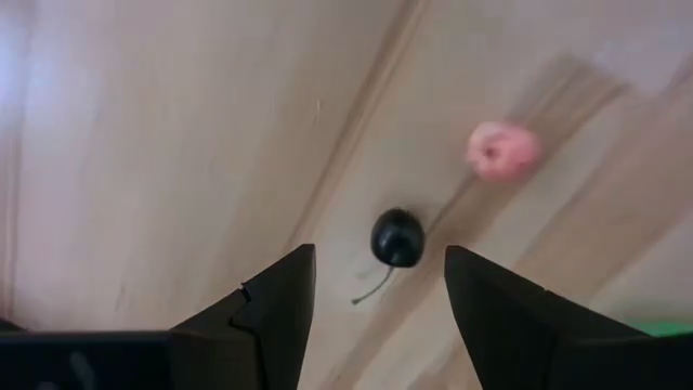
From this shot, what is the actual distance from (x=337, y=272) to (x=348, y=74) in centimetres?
9.8

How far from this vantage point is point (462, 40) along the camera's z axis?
0.455 feet

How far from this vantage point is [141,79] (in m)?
0.160

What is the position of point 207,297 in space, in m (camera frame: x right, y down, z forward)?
(-0.081, 0.056, 0.200)

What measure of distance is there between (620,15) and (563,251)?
3.92 inches

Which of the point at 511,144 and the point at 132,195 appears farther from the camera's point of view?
the point at 132,195

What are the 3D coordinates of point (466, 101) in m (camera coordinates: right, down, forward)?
(0.049, -0.041, 0.147)

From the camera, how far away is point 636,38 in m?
0.131

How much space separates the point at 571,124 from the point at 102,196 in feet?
0.750

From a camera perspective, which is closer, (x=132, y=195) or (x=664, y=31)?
(x=664, y=31)

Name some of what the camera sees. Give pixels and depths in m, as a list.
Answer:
- dark stemmed berry (397, 237): 0.149 m

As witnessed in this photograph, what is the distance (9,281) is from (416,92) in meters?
0.262

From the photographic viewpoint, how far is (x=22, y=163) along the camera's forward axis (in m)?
0.182

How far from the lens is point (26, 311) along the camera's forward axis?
0.719 ft

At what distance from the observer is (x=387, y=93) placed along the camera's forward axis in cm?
14.9

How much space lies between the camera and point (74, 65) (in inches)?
6.34

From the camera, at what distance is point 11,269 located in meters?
0.208
